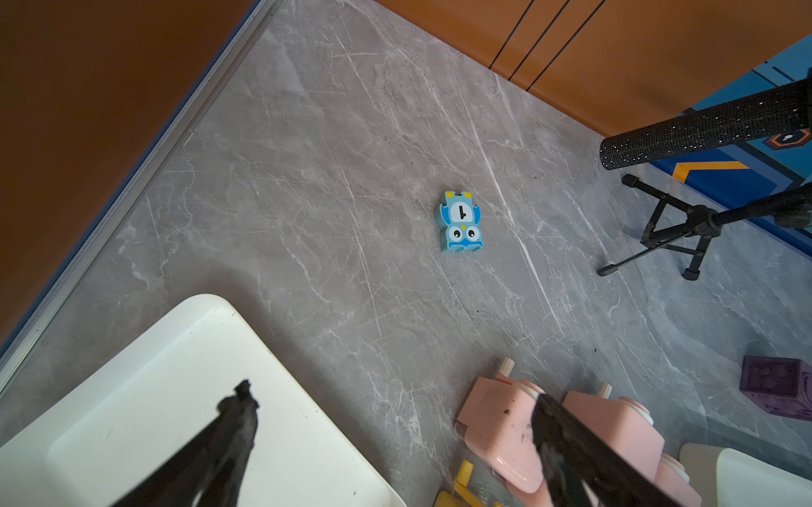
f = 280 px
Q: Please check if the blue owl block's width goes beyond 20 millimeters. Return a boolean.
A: True
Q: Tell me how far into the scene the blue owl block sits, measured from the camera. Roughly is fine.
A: 345 millimeters.
